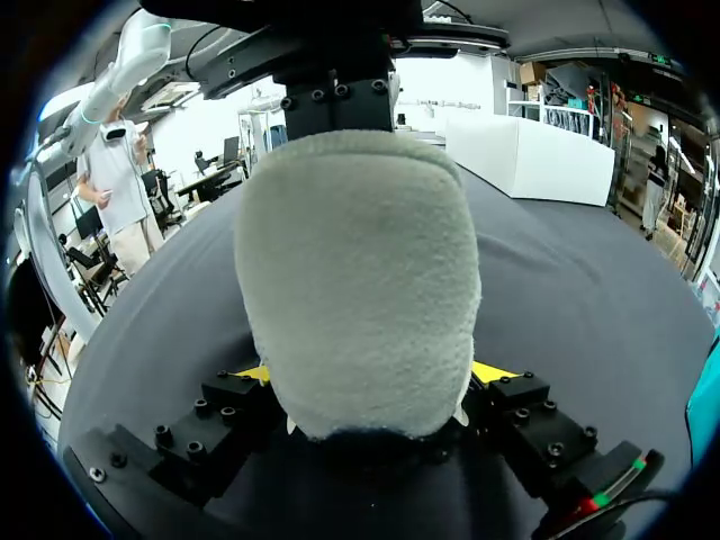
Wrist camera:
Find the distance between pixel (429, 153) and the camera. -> 5 cm
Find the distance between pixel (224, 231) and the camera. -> 32 cm
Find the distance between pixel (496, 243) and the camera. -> 23 cm
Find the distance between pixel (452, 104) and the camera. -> 294 cm
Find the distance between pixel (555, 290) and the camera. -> 16 cm
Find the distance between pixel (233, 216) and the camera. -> 37 cm
